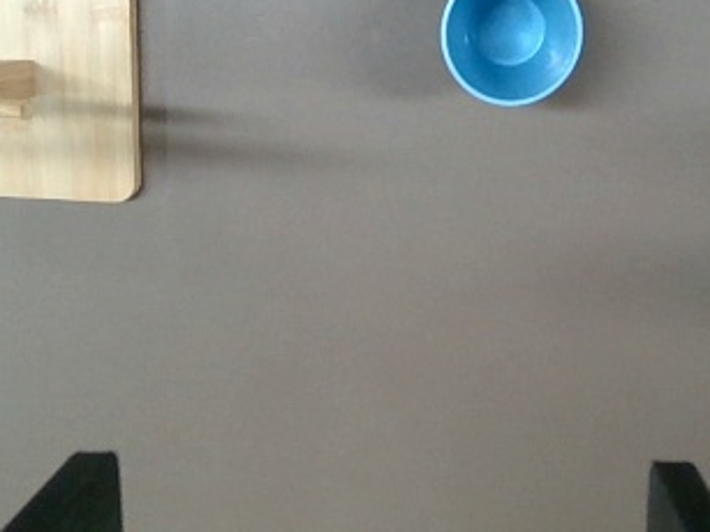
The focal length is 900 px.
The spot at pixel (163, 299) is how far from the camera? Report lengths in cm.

66.5 centimeters or so.

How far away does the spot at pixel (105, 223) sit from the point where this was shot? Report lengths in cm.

Estimated at 65.5 centimeters.

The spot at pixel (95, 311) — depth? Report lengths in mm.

The camera is 675 millimeters from the spot at pixel (95, 311).

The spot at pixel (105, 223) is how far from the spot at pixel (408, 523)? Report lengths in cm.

My estimate is 31.2 centimeters.

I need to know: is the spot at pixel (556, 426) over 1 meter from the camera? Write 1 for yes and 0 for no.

0

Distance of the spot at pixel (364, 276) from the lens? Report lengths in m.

I'd say 0.638 meters.

